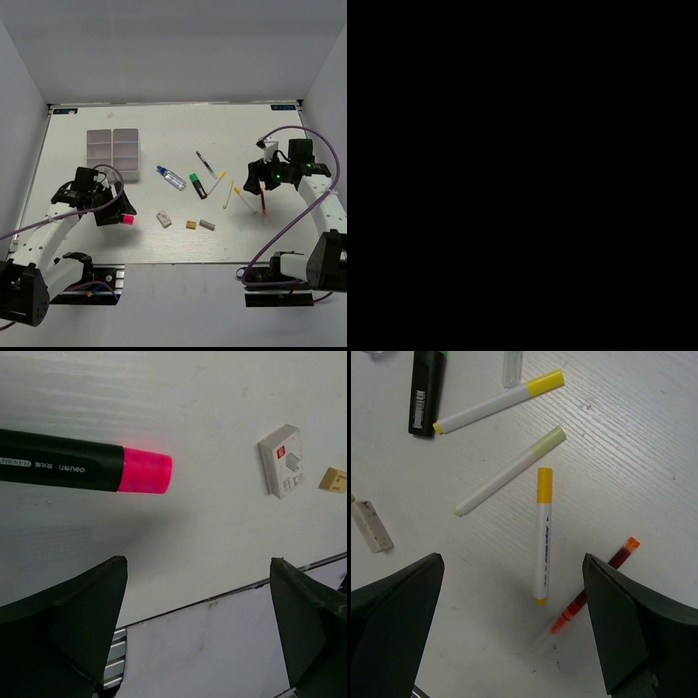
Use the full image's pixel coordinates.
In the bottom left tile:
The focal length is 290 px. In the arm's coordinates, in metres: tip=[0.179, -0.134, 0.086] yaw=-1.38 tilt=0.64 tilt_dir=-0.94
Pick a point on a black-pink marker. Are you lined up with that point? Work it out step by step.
Black-pink marker: pixel (66, 463)
Spot straight below the gripper: (140, 502)
Offset right in the picture: about -0.040 m
Offset up in the picture: about 0.043 m
Picture right, in the arm's axes = (cos(yaw), sin(yaw)) = (cos(-1.38), sin(-1.38)) = (0.190, -0.982)
Picture up, in the arm's axes = (-sin(yaw), cos(yaw)) = (0.982, 0.190)
Move = offset right * picture right + offset up * picture up = -0.040 * (0.190, -0.982) + 0.043 * (0.982, 0.190) = (0.035, 0.047) m
New position = tip + move = (0.179, -0.134) + (0.035, 0.047) = (0.214, -0.087) m
Length of the move = sqrt(0.035^2 + 0.047^2) = 0.059 m
Lined up (within 0.02 m)? 0.059 >= 0.02, so no
